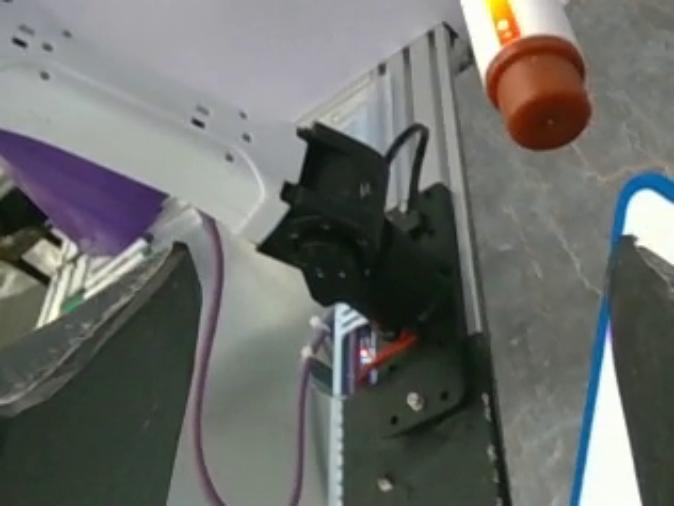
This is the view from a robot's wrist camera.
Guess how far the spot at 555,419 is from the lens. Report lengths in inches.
about 21 inches

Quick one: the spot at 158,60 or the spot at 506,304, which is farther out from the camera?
the spot at 158,60

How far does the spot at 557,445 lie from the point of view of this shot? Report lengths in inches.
about 20 inches

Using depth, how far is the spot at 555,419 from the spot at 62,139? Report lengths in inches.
about 12 inches

